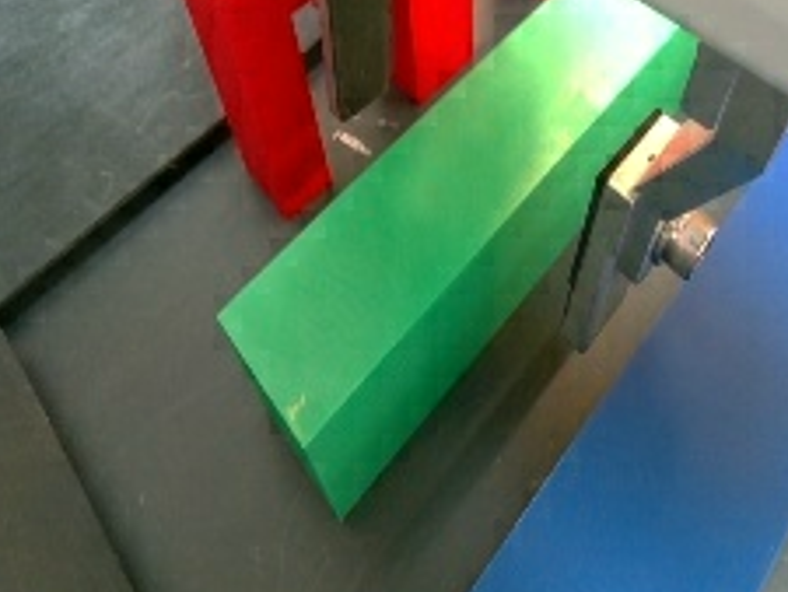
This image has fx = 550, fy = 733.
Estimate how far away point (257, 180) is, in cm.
20.2
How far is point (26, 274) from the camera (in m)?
0.182
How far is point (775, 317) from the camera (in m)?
0.120
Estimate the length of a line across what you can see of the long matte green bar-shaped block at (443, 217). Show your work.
Physical size ≈ 5.6 cm
Opposite edges: (377, 163), (531, 289)
Apparent size = √((531 − 377)² + (289 − 163)²) = 199 px
